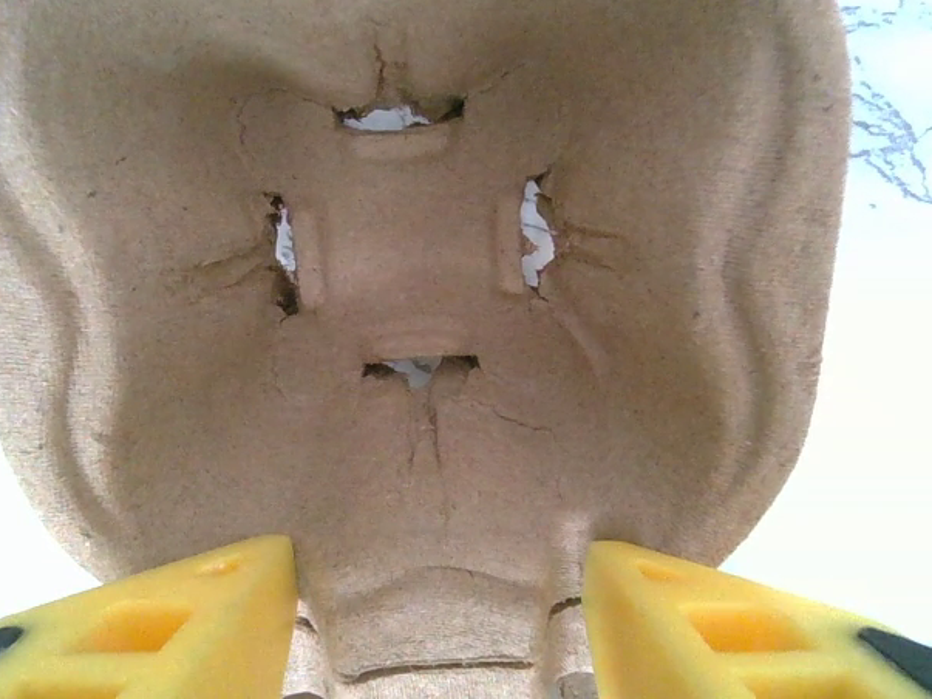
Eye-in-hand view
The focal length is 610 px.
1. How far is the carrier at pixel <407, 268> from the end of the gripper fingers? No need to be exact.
The distance from the fingertips to the carrier at pixel <407, 268> is 0.05 metres.
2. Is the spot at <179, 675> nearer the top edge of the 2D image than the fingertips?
No.
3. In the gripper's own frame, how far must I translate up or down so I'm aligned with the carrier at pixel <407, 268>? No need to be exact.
In the gripper's own frame, the vertical correction needed to align with the carrier at pixel <407, 268> is 0.04 metres up.
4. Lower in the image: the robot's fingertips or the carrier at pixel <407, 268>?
The robot's fingertips are lower in the image.
